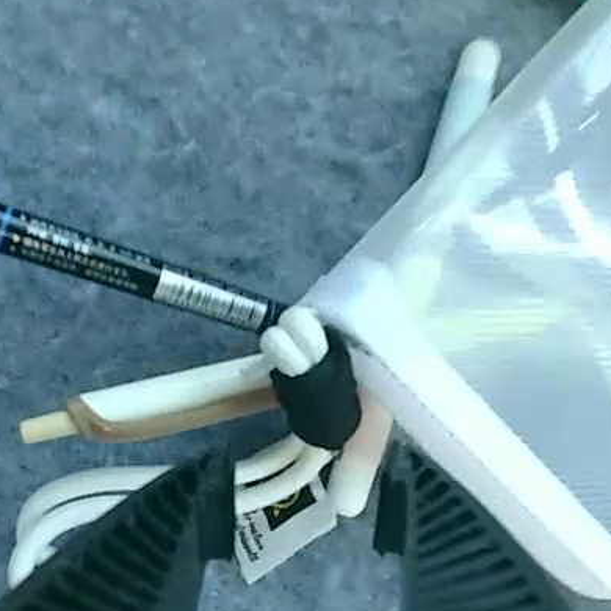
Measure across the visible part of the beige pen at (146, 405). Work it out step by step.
Real size ~ 1.3 cm
Edge pixels: (141, 381), (154, 438)
Size in the image = sqrt((154 - 141)**2 + (438 - 381)**2) = 58 px
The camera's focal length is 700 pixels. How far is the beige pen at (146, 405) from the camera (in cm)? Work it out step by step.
Depth = focal length * real size / size in the image = 700 * 1.3 / 58 = 15.7 cm
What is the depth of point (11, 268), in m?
0.191
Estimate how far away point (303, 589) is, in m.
0.181
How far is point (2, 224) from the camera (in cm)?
15.2
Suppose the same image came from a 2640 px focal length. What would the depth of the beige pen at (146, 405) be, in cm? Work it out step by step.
Depth = focal length * real size / size in the image = 2640 * 1.3 / 58 = 59.2 cm
